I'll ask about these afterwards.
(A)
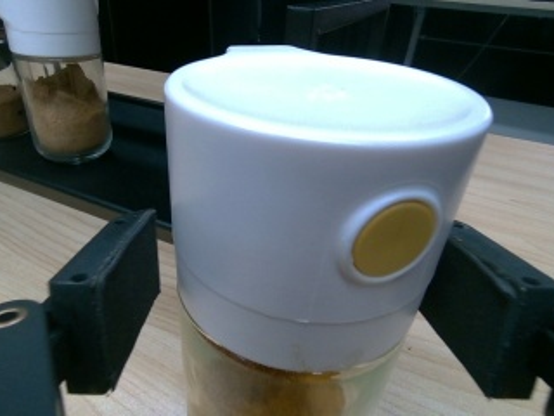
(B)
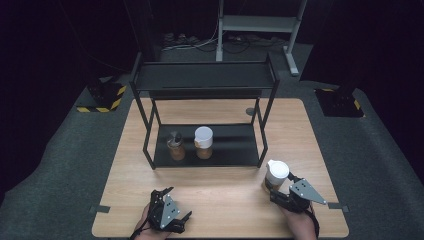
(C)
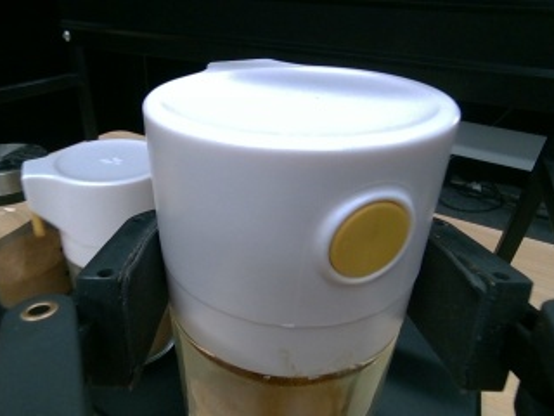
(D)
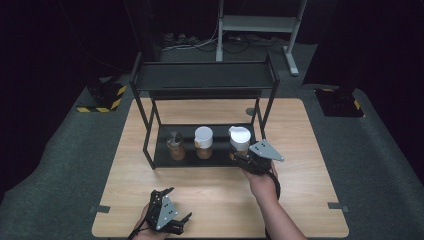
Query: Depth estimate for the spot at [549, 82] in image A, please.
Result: ~1.43 metres
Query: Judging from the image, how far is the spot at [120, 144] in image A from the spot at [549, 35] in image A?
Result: ~1.64 metres
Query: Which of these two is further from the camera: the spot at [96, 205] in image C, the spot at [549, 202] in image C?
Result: The spot at [549, 202] in image C
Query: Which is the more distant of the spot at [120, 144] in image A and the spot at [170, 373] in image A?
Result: The spot at [120, 144] in image A
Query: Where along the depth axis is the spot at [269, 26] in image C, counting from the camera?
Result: ~0.21 metres
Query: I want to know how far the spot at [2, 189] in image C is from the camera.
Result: ~0.18 metres
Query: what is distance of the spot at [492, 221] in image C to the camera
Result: ~1.61 metres
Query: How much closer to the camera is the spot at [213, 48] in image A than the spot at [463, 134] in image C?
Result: 0.27 metres
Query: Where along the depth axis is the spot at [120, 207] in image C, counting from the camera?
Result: ~0.15 metres
